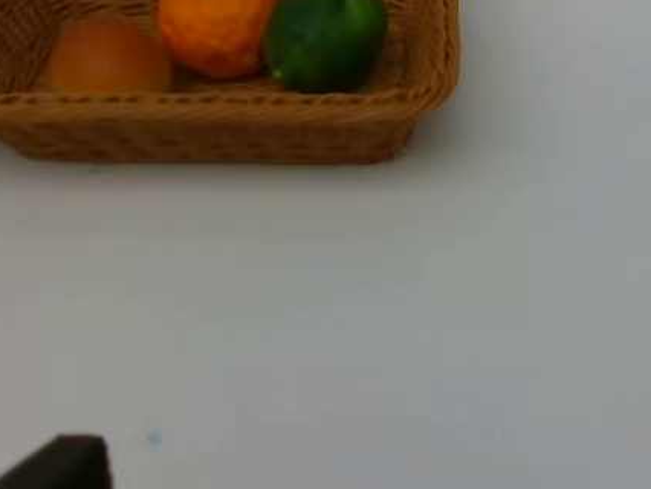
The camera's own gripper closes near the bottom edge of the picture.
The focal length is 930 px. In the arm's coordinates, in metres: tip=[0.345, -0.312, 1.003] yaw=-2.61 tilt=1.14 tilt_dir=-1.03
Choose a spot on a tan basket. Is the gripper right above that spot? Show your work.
Tan basket: pixel (202, 126)
Going straight down, the gripper lands: below the image
Gap right in the image ~ -0.119 m
Gap up in the image ~ 0.332 m
Image right, in the arm's axes = (cos(yaw), sin(yaw)) = (cos(-2.61), sin(-2.61)) = (-0.862, -0.507)
Image up, in the arm's axes = (-sin(yaw), cos(yaw)) = (0.507, -0.862)
Move = gap right * image right + gap up * image up = -0.119 * (-0.862, -0.507) + 0.332 * (0.507, -0.862) = (0.271, -0.226) m
Goal = tip + move = (0.345, -0.312) + (0.271, -0.226) = (0.616, -0.538) m
Length of the move = sqrt(0.271**2 + (-0.226)**2) = 0.353 m
Lined up (within 0.02 m)? 0.353 >= 0.02, so no
